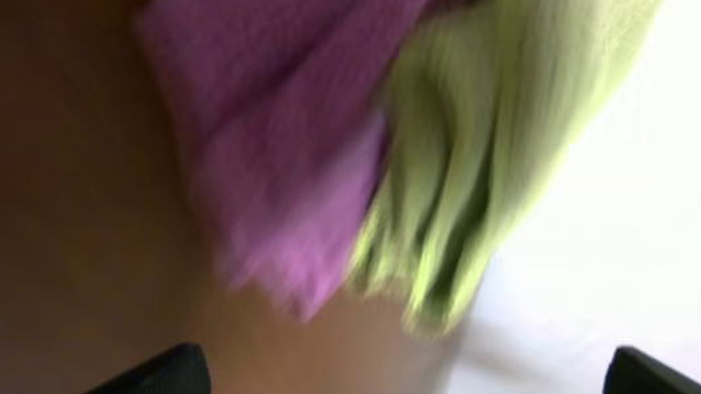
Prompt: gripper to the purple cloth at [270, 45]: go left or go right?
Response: From what I can see, left.

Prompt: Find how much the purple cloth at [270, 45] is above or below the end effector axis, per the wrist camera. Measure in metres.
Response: Nudge it 0.063 m up.

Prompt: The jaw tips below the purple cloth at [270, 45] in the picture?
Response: Yes.

